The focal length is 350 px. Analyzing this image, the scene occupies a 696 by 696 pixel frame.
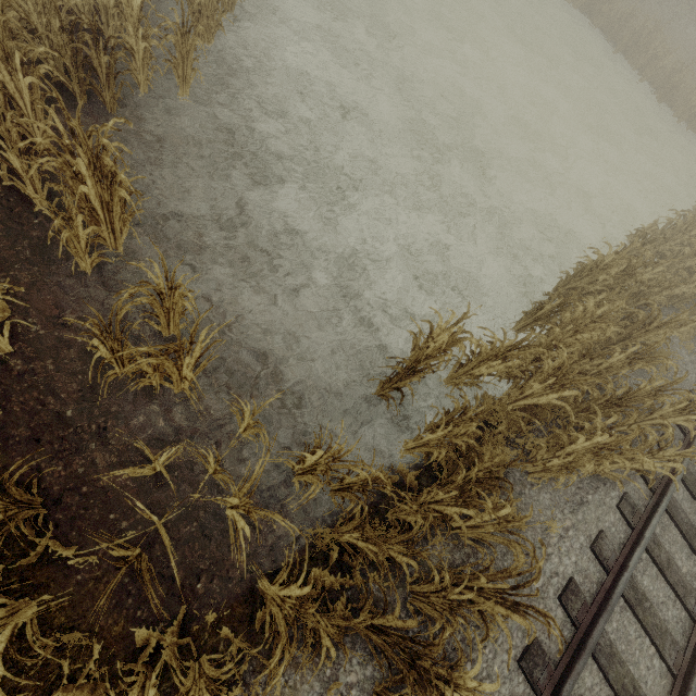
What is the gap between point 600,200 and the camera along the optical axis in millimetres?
12797

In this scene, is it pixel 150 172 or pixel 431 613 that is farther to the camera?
pixel 150 172

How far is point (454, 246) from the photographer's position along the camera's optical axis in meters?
8.12

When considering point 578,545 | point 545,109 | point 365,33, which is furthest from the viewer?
point 545,109

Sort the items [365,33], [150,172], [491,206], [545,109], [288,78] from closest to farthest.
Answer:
[150,172]
[288,78]
[491,206]
[365,33]
[545,109]

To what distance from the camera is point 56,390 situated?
3.98m

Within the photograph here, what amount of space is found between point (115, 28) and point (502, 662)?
11033 mm

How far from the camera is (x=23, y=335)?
13.3 feet

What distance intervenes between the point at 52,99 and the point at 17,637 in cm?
696

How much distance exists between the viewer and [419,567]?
14.2ft

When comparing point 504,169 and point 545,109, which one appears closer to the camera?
point 504,169

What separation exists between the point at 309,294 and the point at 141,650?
4849mm

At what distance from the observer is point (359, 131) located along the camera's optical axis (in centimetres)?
832

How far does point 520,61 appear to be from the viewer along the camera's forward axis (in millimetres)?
15234

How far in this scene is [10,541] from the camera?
3.37 metres

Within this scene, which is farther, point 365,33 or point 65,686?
point 365,33

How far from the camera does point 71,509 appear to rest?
364cm

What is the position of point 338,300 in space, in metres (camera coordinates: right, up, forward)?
(-0.16, 0.84, 6.15)

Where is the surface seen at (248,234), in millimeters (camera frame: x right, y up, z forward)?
(-1688, 1927, 5902)

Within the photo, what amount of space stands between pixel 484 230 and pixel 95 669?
10.0 m

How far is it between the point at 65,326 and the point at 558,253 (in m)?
11.3

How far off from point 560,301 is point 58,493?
8.33m

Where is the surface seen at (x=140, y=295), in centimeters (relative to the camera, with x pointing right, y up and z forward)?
(-285, 73, 479)
